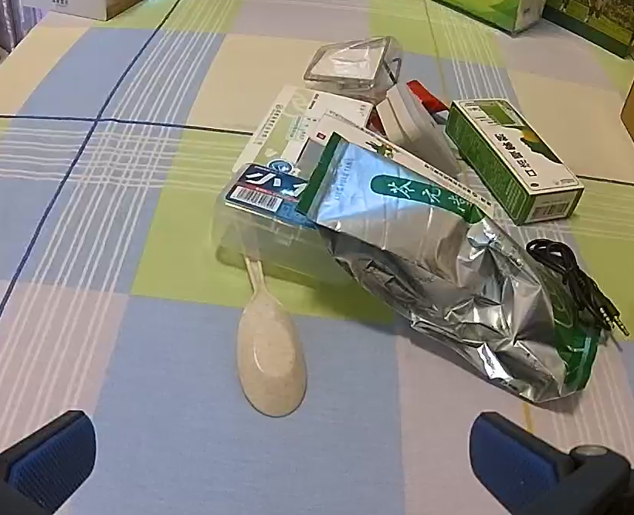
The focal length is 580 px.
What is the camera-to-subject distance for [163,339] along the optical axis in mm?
291

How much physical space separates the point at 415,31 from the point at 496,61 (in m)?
0.095

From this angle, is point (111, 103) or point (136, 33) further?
point (136, 33)

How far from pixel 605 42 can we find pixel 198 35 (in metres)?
0.515

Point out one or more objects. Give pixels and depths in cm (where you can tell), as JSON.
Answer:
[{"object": "checked tablecloth", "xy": [110, 218], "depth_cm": 35.0}, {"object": "clear plastic tub", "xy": [354, 66]}, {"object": "beige spoon", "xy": [271, 354], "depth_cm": 27.3}]

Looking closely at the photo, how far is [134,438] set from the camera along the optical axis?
25.0cm

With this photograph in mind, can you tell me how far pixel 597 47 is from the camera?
25.98 inches

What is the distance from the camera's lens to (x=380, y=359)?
298 millimetres

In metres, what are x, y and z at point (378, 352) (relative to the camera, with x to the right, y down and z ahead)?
(0.032, 0.050, 0.301)

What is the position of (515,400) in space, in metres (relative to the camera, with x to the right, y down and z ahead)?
(0.106, 0.075, 0.288)

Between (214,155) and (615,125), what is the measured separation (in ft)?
1.311

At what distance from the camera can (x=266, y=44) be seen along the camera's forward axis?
53.5 cm

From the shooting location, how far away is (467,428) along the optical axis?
273 millimetres

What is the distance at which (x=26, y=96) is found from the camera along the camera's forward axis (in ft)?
1.443

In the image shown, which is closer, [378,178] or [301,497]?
[301,497]

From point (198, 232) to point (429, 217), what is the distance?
5.68 inches

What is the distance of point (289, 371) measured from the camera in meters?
0.270

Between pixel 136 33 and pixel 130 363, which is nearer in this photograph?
pixel 130 363
